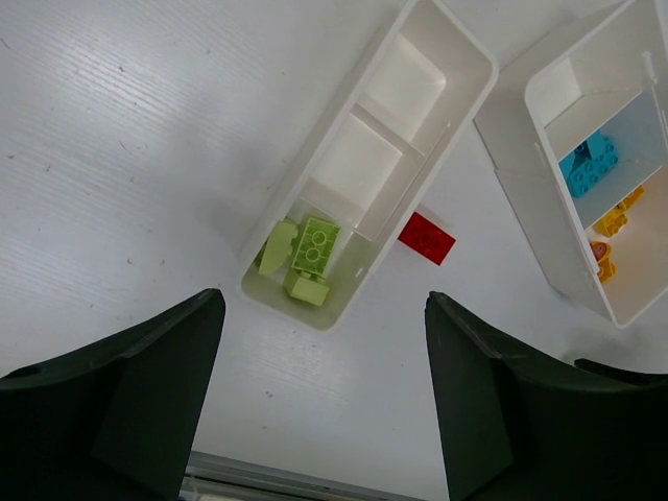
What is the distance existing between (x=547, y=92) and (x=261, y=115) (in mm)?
292

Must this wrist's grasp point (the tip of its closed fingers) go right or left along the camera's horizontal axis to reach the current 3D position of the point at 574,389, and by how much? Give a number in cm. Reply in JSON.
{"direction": "right", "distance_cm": 4.0}

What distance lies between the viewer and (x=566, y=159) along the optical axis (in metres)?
0.405

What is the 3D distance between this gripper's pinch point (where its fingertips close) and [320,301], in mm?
221

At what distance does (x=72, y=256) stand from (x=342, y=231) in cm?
22.8

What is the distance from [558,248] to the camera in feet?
1.376

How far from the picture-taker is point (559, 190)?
348 millimetres

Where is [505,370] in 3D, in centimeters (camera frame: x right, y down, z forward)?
(3.2, 2.2, 7.6)

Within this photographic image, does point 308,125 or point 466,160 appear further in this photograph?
point 466,160

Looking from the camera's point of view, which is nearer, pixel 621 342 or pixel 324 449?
pixel 324 449

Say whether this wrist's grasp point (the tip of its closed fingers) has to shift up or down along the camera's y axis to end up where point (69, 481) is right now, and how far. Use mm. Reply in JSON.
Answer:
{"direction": "down", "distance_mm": 24}

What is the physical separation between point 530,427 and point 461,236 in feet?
1.295

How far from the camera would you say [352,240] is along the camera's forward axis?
1.272 feet

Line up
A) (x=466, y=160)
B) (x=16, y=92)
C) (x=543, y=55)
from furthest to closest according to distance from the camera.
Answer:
(x=466, y=160) > (x=543, y=55) > (x=16, y=92)

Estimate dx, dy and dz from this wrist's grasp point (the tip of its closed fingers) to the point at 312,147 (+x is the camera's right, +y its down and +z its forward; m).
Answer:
(-0.011, -0.100, 0.173)

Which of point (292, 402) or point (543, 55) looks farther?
point (292, 402)

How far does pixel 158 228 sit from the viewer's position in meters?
0.340

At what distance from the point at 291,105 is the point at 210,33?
0.081 m

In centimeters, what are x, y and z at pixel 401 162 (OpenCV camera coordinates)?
(6.3, -8.6, 38.2)

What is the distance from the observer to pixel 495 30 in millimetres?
383

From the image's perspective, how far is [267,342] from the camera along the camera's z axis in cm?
40.2

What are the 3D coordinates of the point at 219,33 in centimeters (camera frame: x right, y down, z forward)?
(-8.8, -17.0, 31.3)

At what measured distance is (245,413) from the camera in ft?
1.371

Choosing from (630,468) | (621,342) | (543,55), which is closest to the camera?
(630,468)

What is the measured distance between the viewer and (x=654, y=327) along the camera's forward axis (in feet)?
1.950

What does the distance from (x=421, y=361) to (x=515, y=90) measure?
0.298 m

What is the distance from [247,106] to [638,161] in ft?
1.314
